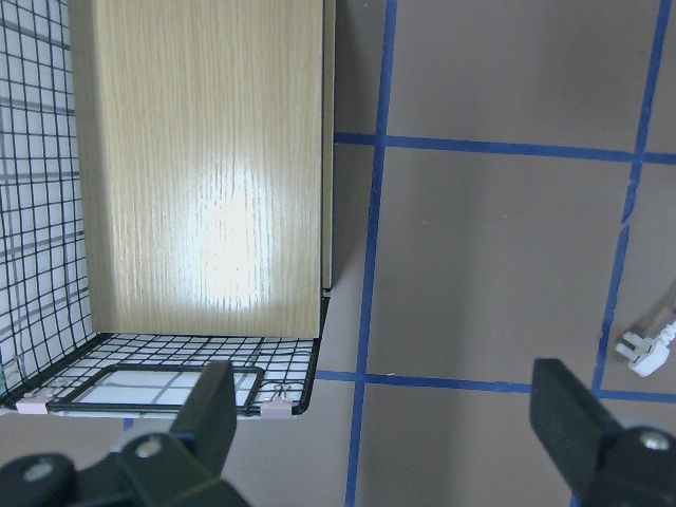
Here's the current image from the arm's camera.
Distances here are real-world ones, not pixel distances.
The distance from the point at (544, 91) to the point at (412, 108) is 124 mm.
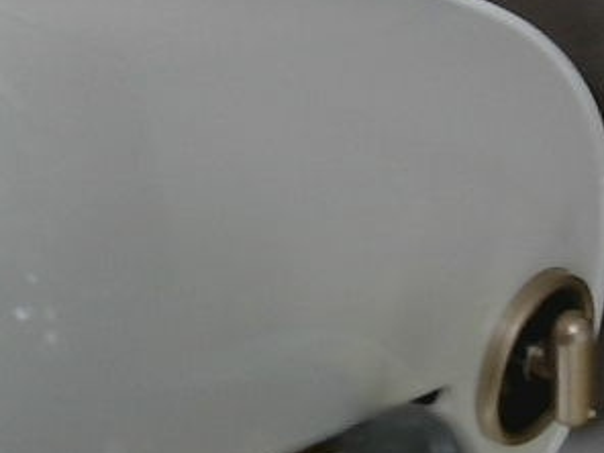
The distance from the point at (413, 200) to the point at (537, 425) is 63 mm.
